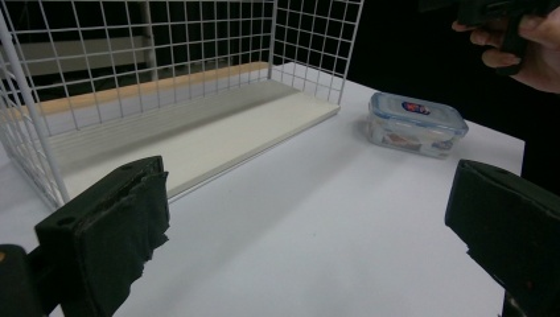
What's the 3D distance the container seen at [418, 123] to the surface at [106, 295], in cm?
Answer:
about 38.7 centimetres
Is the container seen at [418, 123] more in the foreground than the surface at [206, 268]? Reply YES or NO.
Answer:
NO
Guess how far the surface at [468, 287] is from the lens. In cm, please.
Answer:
about 22.5 centimetres
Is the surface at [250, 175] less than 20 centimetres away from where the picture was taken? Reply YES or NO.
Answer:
NO
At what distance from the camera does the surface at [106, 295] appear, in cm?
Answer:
about 6.0 centimetres
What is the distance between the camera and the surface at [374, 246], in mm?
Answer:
about 250 millimetres
